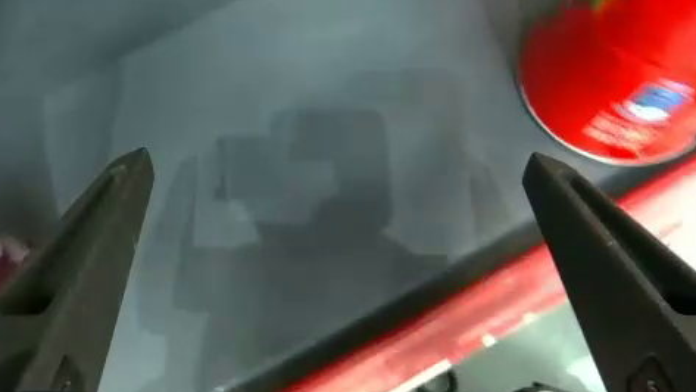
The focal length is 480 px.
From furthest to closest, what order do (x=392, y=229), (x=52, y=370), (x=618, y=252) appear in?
(x=392, y=229) > (x=618, y=252) > (x=52, y=370)

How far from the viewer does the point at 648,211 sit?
7.01 inches

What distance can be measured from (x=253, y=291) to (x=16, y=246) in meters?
0.079

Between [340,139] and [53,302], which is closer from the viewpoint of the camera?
[53,302]

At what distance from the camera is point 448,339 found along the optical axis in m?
0.165

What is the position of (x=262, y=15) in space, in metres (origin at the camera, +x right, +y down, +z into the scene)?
(-0.036, -0.077, 0.200)

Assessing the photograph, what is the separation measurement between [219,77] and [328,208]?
71 mm

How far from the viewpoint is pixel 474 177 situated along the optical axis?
175 mm

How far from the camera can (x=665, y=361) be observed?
0.081 m

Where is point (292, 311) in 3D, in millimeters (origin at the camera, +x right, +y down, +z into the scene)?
(-19, 39, 163)

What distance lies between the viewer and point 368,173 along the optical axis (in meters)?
0.177

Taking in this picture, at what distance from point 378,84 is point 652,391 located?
13.4cm

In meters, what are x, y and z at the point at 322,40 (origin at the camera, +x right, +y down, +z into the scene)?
(-0.011, -0.063, 0.195)

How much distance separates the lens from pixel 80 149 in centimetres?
18.2

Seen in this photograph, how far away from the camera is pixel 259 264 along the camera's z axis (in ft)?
0.551

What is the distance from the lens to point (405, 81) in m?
0.188

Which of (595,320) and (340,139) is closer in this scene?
(595,320)

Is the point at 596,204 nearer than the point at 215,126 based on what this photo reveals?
Yes

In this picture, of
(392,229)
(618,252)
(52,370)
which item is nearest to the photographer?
(52,370)

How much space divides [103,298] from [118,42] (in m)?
0.146

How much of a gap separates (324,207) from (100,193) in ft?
0.282

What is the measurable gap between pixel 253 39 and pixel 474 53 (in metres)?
0.089

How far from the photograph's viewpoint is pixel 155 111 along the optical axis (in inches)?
7.34
